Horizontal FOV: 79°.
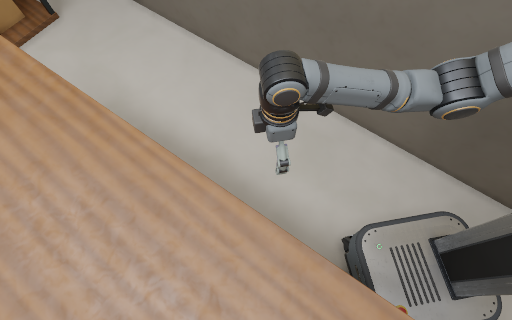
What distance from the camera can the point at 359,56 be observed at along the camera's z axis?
1344 millimetres

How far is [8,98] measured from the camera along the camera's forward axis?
0.823 m

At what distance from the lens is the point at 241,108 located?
1.758 metres

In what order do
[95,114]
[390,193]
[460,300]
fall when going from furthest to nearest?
[390,193]
[460,300]
[95,114]

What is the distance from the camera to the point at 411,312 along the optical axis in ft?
3.625

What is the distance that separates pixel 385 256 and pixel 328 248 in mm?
302

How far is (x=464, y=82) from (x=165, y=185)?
2.021 ft

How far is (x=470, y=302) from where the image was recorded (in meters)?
1.117

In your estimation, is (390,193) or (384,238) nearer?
(384,238)

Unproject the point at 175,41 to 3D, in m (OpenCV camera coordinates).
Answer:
(-0.507, -0.746, 1.968)

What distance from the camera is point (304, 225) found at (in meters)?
1.483

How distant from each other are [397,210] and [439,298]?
0.465 m

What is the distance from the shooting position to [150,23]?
6.671 ft

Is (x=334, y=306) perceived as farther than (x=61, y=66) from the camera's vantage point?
No

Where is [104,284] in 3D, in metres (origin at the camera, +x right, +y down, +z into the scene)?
(-0.307, 0.252, 0.633)

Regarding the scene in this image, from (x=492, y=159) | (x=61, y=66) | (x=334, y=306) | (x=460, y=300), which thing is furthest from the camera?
(x=61, y=66)

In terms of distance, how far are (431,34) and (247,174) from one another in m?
0.971

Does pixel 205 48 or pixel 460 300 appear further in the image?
pixel 205 48

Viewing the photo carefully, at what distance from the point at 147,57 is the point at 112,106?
0.386m

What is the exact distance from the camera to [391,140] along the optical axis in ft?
5.395

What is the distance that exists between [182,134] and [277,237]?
115.3cm

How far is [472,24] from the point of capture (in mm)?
983

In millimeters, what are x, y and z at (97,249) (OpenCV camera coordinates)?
(-335, 189, 661)
